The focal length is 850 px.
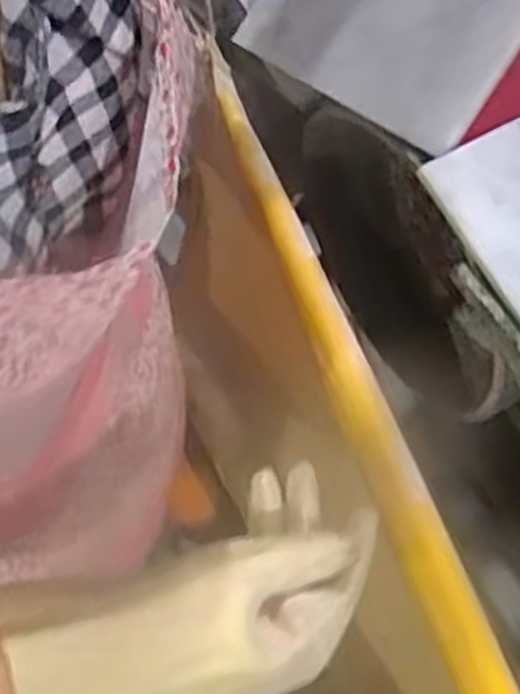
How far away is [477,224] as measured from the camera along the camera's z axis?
514 mm

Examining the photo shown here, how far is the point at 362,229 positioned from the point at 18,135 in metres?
0.583

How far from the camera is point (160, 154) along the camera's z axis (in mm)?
254

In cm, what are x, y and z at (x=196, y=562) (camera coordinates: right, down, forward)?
(-2.6, 8.5, 35.8)

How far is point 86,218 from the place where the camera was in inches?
13.04

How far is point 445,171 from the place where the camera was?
524mm

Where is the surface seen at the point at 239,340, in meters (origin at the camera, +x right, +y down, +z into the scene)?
(-0.022, -0.010, 0.902)

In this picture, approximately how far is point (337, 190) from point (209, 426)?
1.223 ft

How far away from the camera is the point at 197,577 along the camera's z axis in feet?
1.160

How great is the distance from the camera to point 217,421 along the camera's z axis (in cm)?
103.1

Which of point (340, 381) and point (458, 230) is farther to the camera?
point (340, 381)

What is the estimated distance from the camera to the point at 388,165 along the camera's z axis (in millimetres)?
769

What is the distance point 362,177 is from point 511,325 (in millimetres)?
330

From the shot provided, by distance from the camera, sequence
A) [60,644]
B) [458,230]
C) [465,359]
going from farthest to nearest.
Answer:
[465,359], [458,230], [60,644]

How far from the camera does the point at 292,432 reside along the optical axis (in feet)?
2.805

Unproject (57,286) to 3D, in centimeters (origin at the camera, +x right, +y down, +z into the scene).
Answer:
(-5.5, -1.7, 22.9)

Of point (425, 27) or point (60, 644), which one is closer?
point (60, 644)

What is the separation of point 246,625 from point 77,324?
154 mm

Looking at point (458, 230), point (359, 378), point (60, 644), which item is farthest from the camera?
point (359, 378)

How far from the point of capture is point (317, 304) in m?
0.597

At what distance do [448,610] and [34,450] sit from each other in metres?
0.260

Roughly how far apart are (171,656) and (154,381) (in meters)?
0.335
